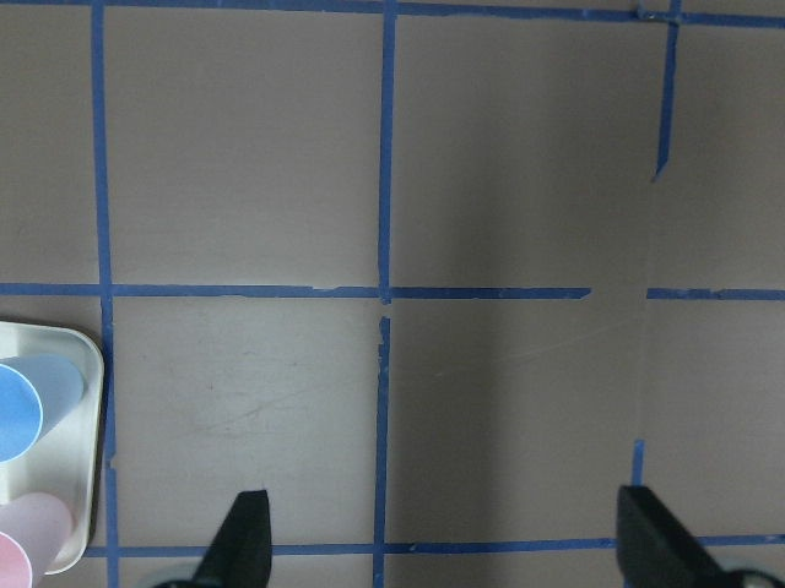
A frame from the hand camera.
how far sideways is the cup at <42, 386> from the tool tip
29.2 cm left.
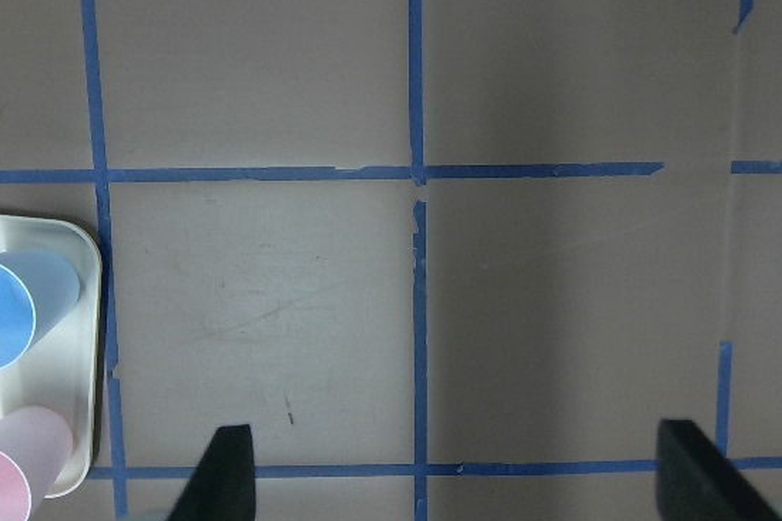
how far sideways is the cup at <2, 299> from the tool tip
30.7 cm left.
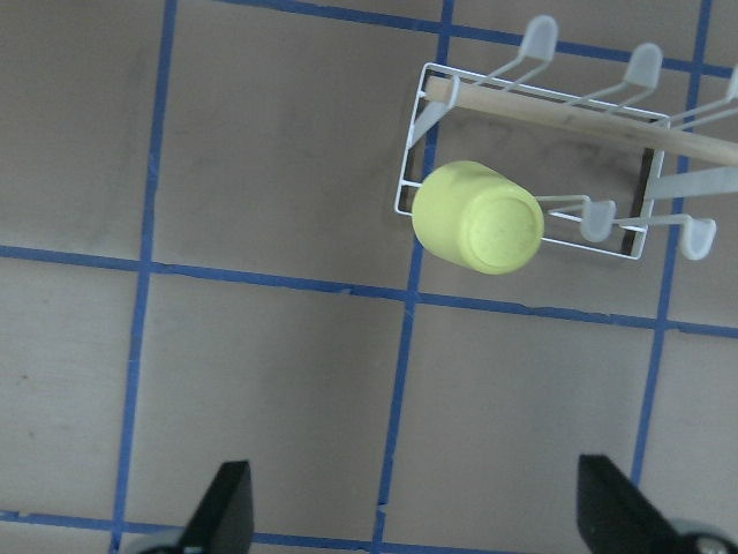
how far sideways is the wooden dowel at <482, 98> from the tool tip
5.0 cm right.
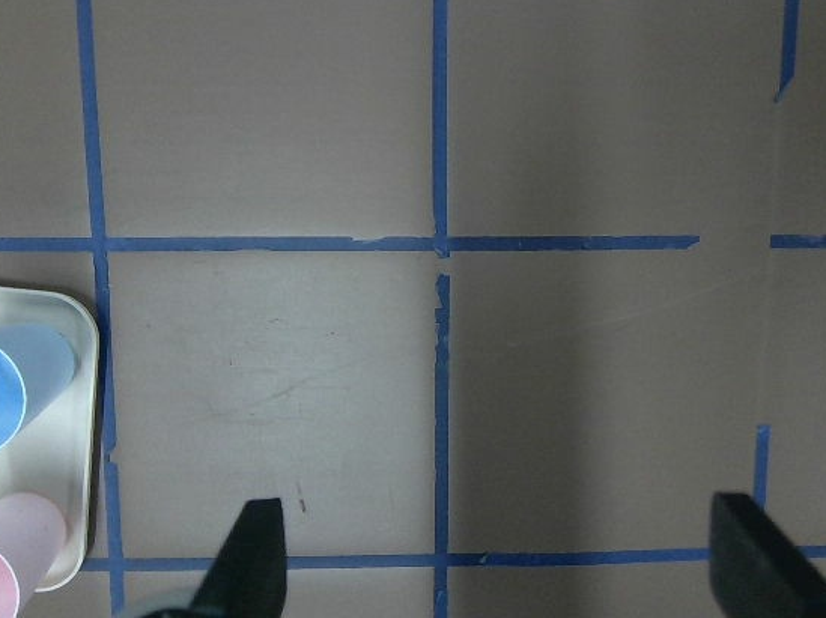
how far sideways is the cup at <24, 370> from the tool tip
26.5 cm left.
